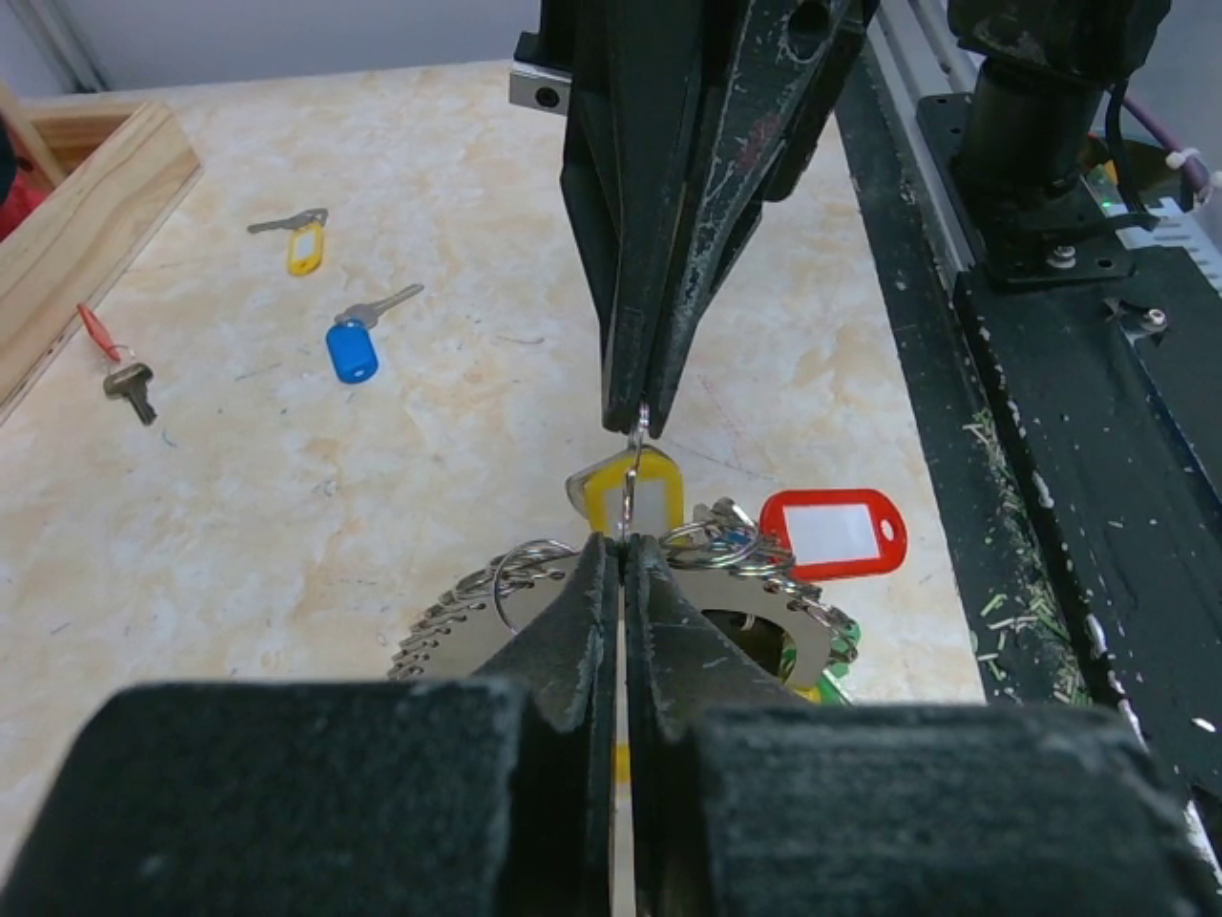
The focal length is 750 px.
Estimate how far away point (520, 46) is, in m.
0.186
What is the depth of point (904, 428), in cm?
32.9
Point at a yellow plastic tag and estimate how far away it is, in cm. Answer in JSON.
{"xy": [308, 239], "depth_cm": 47.0}
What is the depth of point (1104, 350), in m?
0.342
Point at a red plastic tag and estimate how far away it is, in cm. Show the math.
Location: (842, 533)
Edge pixels: (833, 490), (833, 577)
Span in the image = 577 − 490 = 87 px
Physical span ≈ 2.2 cm
Distance = focal length × physical span ÷ span in the image = 750 × 2.2 ÷ 87 = 19.0 cm
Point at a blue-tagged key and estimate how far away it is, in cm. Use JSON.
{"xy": [350, 344], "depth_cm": 39.2}
